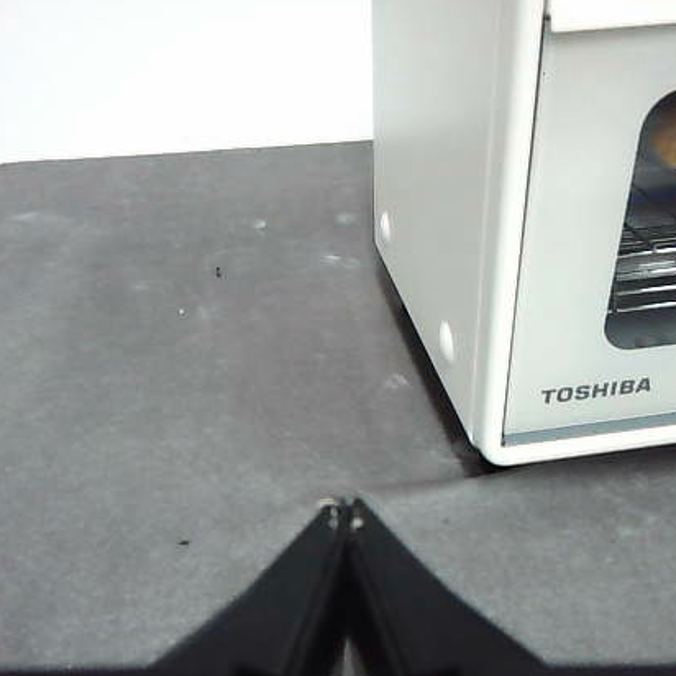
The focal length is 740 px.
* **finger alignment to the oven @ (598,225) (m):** right 0.07; up 0.03
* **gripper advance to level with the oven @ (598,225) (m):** 0.12
